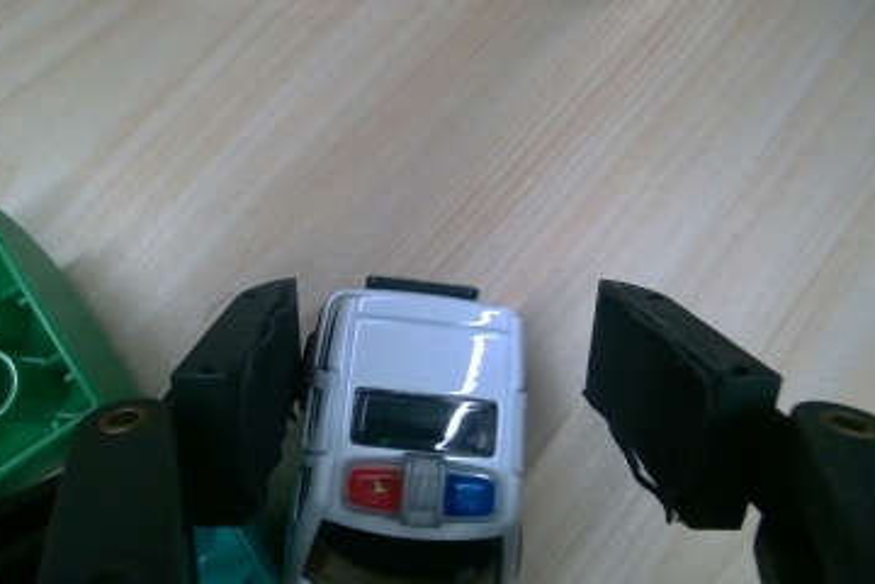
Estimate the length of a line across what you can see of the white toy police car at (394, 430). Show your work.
Real size ~ 3.2 cm
Edges: (304, 428), (520, 435)
Size in pixels = sqrt((520 - 304)**2 + (435 - 428)**2) = 216 px
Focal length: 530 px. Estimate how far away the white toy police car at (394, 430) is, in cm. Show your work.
Depth = focal length * real size / size in pixels = 530 * 3.2 / 216 = 7.9 cm
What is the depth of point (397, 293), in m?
0.08
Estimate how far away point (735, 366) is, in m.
0.07
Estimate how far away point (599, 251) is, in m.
0.13
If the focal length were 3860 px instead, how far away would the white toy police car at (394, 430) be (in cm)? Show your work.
Depth = focal length * real size / size in pixels = 3860 * 3.2 / 216 = 57.2 cm
